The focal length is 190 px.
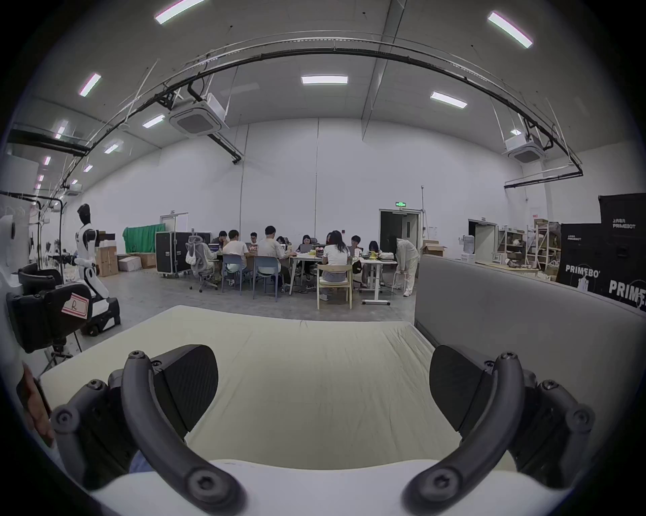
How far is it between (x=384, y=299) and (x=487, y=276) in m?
3.04

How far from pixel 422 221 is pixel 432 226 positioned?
1.440ft

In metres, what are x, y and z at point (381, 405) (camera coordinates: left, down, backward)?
(-0.216, 0.545, -0.550)

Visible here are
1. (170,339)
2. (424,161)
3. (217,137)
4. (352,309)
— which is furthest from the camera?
(424,161)

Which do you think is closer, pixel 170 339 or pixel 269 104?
pixel 170 339

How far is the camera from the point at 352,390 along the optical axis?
2.132ft

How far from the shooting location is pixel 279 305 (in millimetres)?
3072

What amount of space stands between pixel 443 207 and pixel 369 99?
4344 millimetres

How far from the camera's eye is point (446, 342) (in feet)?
2.66

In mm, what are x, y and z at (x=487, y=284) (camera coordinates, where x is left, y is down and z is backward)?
(-643, 103, -566)

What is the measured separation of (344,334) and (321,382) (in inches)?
18.51

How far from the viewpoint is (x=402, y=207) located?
5.84m

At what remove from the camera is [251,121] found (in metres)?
5.50

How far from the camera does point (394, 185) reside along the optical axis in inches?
227.38

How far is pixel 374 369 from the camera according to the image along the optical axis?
0.78 m

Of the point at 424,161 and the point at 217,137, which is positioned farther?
the point at 424,161

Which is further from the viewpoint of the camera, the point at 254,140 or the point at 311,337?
the point at 254,140

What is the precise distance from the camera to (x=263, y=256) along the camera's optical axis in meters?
3.16

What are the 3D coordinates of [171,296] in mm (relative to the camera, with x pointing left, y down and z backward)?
(2973, 739, -2945)

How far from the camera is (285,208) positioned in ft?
19.43

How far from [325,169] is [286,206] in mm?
1756

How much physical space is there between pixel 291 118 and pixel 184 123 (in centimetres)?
432.3

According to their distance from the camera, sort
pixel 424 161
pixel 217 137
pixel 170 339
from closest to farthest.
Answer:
pixel 170 339 → pixel 217 137 → pixel 424 161
